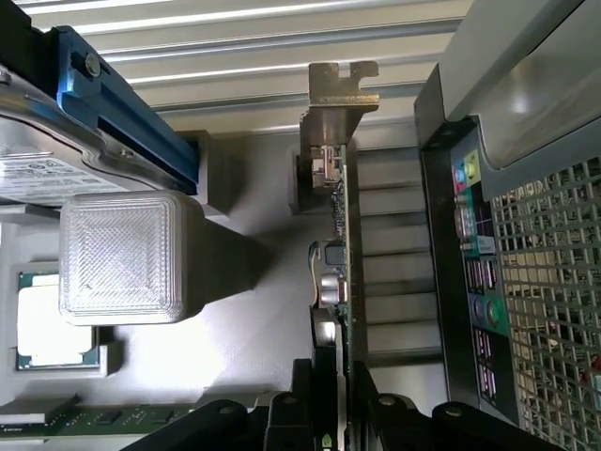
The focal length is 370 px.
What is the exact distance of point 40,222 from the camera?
0.695 ft

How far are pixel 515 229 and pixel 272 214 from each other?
12.8 centimetres

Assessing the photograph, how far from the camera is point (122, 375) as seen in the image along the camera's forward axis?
8.43 inches

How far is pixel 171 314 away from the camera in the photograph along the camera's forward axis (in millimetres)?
78

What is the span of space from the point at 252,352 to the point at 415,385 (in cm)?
9.6

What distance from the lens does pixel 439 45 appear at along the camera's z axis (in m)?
0.231

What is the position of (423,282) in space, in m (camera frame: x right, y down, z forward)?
(0.073, 0.031, 0.217)

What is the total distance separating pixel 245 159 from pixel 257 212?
1.36 inches

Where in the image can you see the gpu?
(343, 234)

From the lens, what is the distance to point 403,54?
0.760 ft

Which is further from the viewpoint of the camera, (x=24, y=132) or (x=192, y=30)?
(x=192, y=30)

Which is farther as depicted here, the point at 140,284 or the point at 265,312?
the point at 265,312

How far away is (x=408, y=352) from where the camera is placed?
0.703ft

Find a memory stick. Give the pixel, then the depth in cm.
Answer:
[94,418], 19.8 cm

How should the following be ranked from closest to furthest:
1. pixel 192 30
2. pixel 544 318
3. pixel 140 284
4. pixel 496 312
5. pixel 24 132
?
1. pixel 140 284
2. pixel 24 132
3. pixel 544 318
4. pixel 496 312
5. pixel 192 30

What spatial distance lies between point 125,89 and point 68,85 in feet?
0.102

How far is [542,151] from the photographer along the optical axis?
124 millimetres

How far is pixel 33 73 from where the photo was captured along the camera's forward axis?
8.8 centimetres

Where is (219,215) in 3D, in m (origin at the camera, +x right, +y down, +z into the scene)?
(-0.048, -0.008, 0.219)
